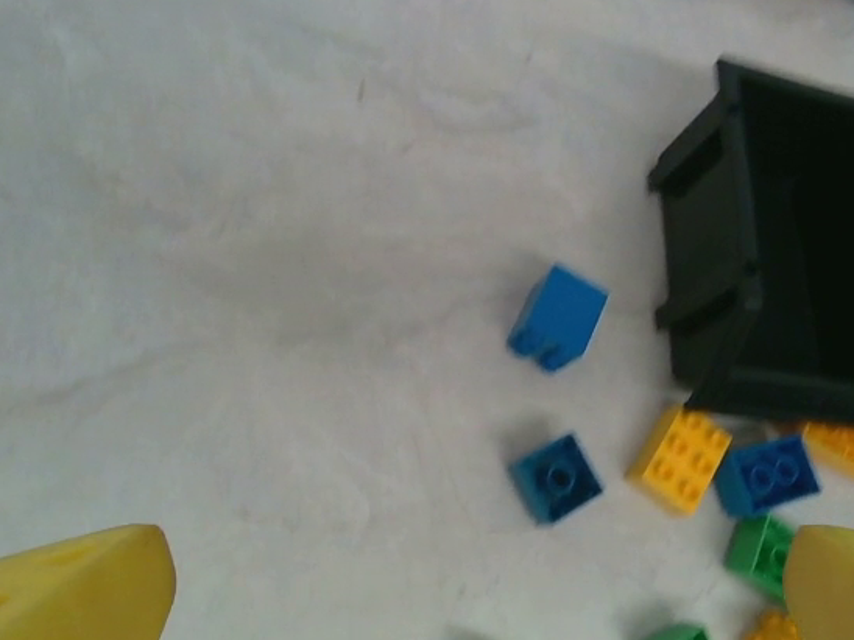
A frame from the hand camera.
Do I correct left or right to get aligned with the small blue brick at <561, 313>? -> Right.
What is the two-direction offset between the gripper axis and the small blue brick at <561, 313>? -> Right 4.2 centimeters / down 5.2 centimeters.
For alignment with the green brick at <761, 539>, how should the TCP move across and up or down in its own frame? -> Right 14.0 centimeters / down 15.1 centimeters.
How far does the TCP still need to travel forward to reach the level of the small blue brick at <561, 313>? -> About 20.1 centimeters.
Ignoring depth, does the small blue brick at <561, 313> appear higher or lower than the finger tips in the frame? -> Higher.
